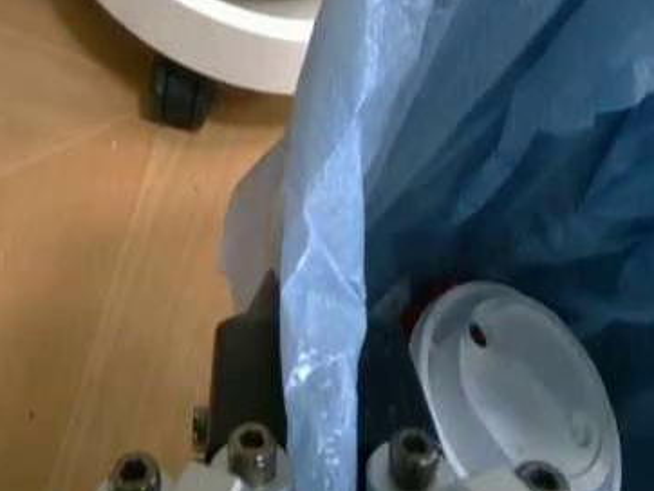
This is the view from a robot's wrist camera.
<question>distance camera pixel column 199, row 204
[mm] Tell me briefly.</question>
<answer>Pixel column 199, row 204 is at a depth of 453 mm.</answer>
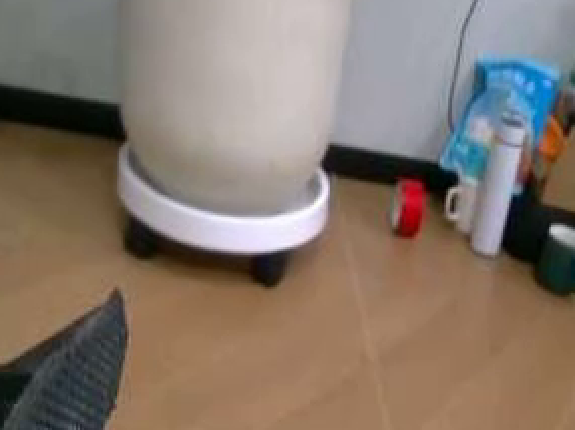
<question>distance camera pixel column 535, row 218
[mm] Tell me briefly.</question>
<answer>Pixel column 535, row 218 is at a depth of 1324 mm.</answer>
